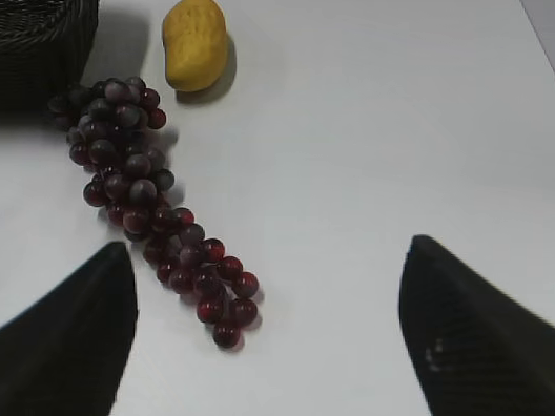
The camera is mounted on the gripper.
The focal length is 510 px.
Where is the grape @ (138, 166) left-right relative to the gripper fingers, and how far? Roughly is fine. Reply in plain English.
89 mm left.
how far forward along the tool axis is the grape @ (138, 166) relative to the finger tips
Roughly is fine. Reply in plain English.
234 mm.
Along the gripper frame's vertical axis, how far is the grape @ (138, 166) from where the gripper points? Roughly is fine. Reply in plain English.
The gripper should go 71 mm down.
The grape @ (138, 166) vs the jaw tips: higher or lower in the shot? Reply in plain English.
The grape @ (138, 166) is higher in the shot.
